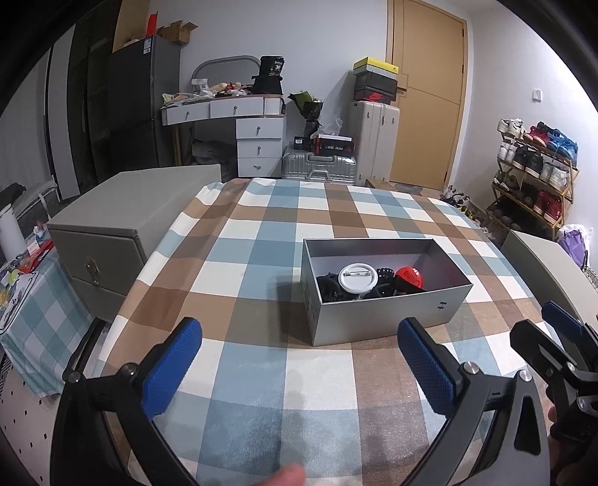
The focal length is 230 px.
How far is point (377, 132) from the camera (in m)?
1.381
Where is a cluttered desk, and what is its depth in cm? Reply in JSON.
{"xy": [228, 108], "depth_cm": 130.7}
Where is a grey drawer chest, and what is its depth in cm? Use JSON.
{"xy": [123, 224], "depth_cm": 29.8}
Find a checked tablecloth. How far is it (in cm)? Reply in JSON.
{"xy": [262, 239], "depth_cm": 36.3}
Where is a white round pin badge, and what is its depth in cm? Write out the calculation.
Pixel: (353, 277)
Opposite edges: (339, 272), (376, 285)
Span in pixels = √((376 − 339)² + (285 − 272)²) = 39 px
Physical span ≈ 4.2 cm
Depth = focal length × physical span / span in pixels = 230 × 4.2 / 39 = 24.8 cm
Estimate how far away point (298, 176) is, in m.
1.402
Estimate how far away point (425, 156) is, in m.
1.921
